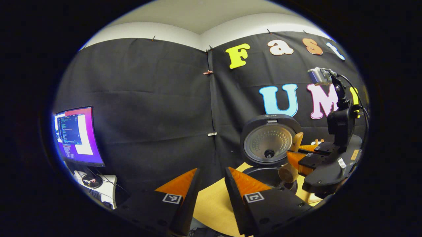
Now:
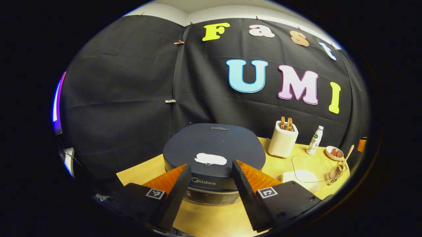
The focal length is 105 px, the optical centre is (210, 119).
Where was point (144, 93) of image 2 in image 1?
[188, 129]
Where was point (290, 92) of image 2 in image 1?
[321, 111]
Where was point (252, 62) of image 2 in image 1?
[283, 87]
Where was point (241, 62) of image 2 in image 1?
[273, 89]
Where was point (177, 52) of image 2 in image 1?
[209, 83]
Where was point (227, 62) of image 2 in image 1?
[260, 91]
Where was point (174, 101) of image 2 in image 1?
[216, 133]
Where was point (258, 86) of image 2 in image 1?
[292, 111]
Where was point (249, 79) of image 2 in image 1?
[283, 106]
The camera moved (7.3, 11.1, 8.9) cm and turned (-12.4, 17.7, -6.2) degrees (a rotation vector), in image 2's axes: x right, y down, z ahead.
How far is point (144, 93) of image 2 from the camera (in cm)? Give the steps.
Match in image 1: (188, 129)
Lens distortion: too large to triangulate
Depth by eye ≈ 69.0 cm
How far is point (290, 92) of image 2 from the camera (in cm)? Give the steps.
Match in image 1: (321, 111)
Lens distortion: too large to triangulate
Depth by eye ≈ 58.8 cm
